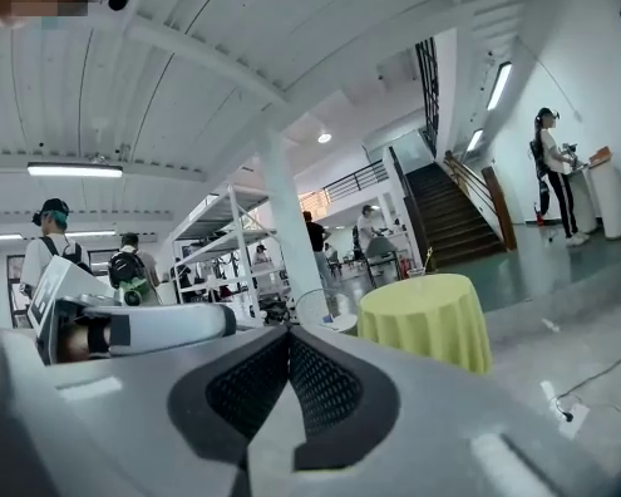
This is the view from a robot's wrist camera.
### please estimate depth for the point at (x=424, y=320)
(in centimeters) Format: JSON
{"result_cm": 68.9}

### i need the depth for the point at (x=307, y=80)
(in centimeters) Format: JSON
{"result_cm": 153.1}

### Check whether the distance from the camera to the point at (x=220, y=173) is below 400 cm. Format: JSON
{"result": true}

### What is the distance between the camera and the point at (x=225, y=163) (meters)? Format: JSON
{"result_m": 2.353}

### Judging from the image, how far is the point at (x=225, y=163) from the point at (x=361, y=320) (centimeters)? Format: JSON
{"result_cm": 255.5}

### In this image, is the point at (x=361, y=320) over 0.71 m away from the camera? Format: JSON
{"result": true}

